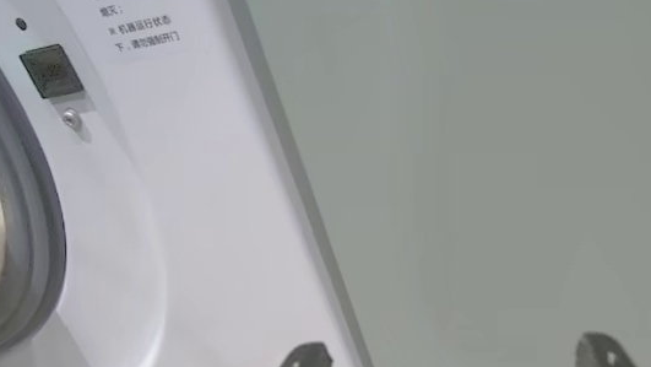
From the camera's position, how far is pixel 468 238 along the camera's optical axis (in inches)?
10.92

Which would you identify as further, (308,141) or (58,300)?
(58,300)

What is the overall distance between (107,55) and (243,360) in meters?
0.178

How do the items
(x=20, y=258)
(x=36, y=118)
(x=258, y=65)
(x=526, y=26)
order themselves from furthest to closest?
(x=20, y=258) → (x=36, y=118) → (x=258, y=65) → (x=526, y=26)

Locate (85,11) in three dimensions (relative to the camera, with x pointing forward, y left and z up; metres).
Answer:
(0.272, 0.092, 0.066)

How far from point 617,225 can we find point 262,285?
0.596 ft

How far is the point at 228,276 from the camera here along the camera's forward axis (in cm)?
32.7

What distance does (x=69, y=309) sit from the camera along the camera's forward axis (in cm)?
40.2

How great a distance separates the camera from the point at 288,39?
254 mm

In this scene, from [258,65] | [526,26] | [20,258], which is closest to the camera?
[526,26]

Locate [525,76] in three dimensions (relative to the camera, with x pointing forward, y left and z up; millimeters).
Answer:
(234, -78, 42)

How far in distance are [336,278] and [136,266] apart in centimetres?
11.9

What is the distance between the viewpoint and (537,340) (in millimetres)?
297

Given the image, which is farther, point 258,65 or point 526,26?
point 258,65

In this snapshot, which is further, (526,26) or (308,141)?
(308,141)

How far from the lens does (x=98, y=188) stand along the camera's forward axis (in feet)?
1.123

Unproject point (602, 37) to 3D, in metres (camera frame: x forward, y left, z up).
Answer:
(0.219, -0.102, 0.055)

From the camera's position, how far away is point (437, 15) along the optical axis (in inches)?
9.14

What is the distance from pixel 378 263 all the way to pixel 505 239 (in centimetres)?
6.5

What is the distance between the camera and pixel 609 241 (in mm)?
258

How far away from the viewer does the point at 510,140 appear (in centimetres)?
24.8

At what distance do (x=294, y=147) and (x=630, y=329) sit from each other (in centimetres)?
18.9

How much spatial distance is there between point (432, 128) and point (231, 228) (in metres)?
0.115
